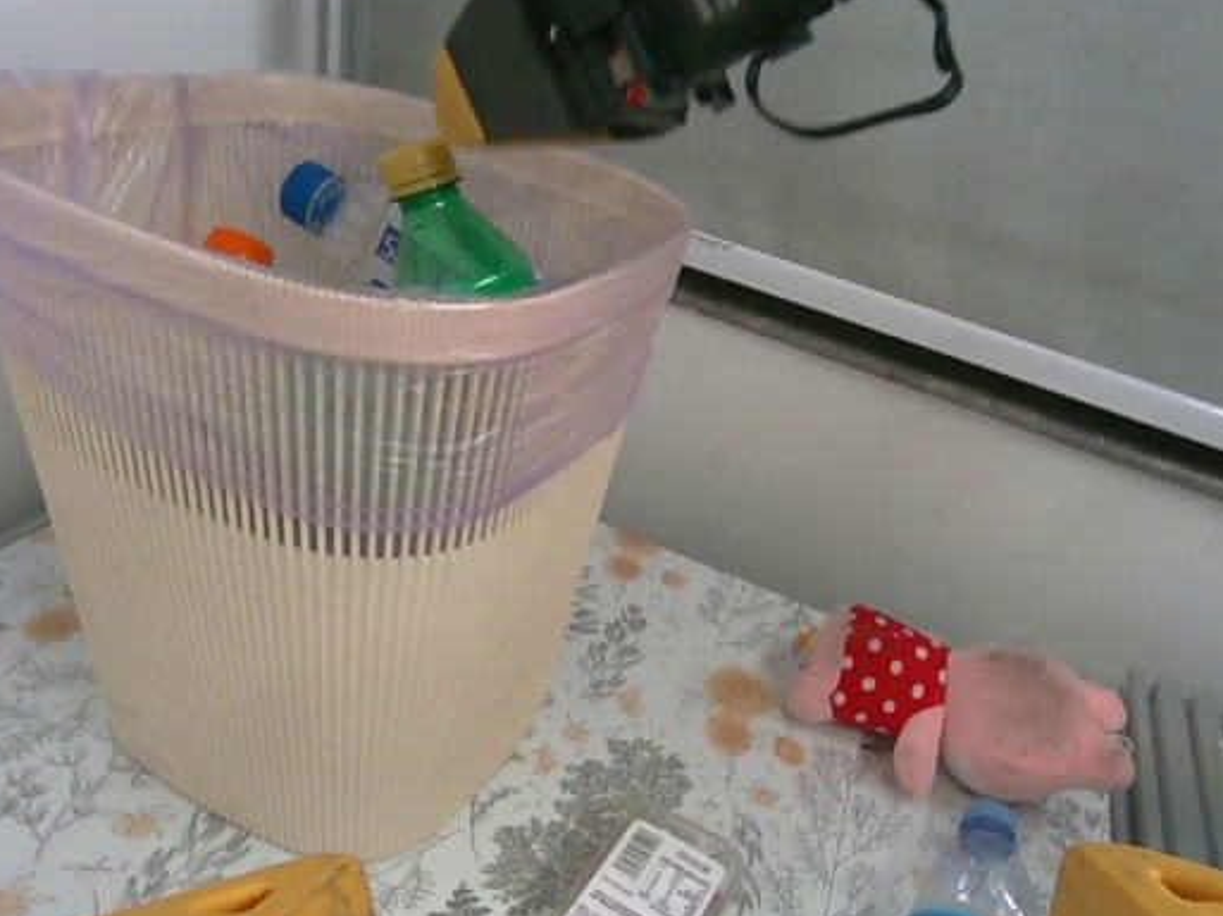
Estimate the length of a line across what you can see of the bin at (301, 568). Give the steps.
Physical span ≈ 35.3 cm
Edges: (133, 754), (342, 84)
Span in the image = √((342 - 133)² + (754 - 84)²) = 702 px
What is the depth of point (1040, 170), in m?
0.633
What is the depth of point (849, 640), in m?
0.591
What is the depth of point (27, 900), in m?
0.407
